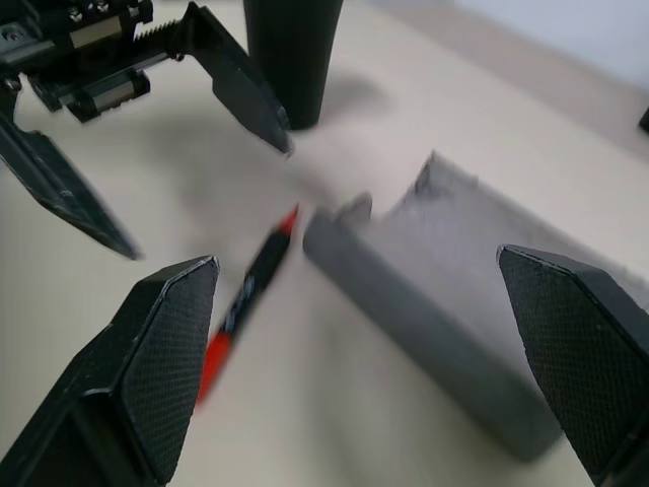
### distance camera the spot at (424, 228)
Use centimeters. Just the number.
26.8

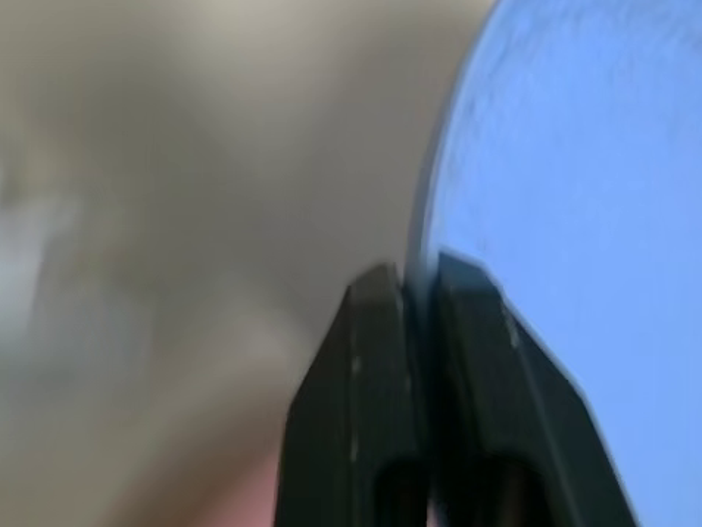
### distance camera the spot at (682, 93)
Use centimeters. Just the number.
16.9

